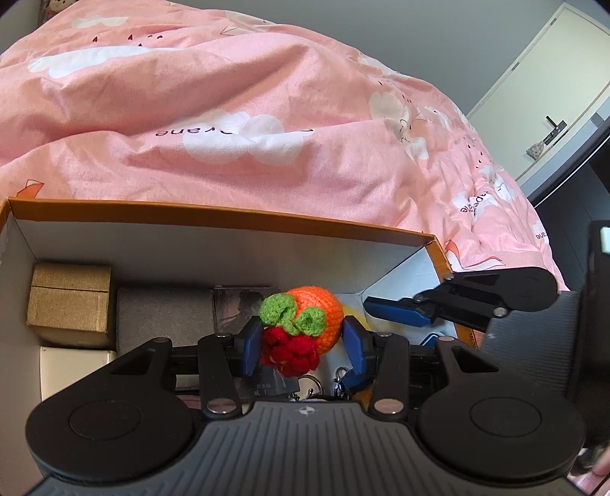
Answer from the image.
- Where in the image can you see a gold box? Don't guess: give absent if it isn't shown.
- [71, 301]
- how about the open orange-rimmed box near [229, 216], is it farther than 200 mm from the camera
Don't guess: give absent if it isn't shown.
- Nope.
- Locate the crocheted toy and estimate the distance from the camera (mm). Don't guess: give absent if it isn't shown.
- [305, 324], 136 mm
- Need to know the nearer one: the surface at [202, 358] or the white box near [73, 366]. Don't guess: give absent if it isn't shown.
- The surface at [202, 358] is closer.
